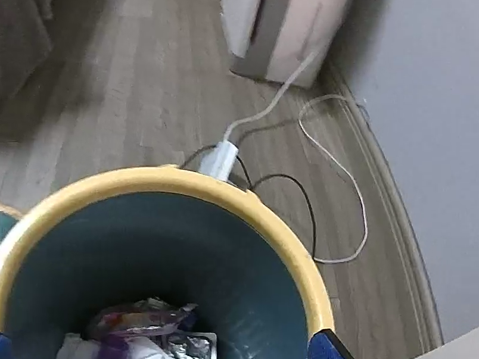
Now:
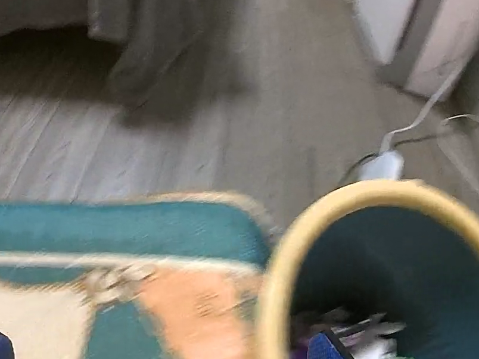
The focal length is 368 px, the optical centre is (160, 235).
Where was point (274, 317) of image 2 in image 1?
out of view
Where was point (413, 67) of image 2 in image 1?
[271, 55]
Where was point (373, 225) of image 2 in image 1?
[125, 213]
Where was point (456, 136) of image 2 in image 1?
[322, 118]
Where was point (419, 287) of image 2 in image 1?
[214, 269]
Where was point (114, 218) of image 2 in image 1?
out of view
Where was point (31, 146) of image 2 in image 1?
out of view
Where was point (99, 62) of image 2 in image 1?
out of view
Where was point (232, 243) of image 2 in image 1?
out of view
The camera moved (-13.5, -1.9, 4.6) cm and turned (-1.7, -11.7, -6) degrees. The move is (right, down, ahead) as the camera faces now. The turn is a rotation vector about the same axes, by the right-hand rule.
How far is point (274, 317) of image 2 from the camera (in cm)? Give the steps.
In image 1: out of view, so can't triangulate
Depth by eye: about 19.6 cm
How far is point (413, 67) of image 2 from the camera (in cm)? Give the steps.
In image 1: (271, 55)
Lens distortion: too large to triangulate
Depth by eye: about 65.2 cm
